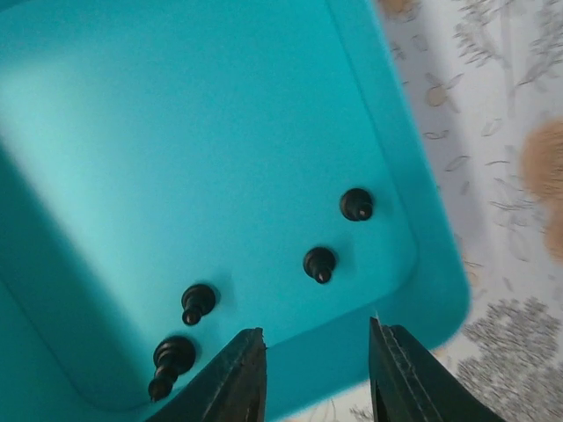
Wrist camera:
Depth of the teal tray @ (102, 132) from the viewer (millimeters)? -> 173 millimeters
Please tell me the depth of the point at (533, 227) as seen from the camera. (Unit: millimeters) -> 189 millimeters
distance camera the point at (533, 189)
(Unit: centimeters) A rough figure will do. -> 19 centimeters
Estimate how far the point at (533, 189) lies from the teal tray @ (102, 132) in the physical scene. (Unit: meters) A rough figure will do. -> 0.21 meters
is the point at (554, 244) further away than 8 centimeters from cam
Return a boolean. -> True
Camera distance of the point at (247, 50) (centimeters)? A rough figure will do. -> 17 centimeters
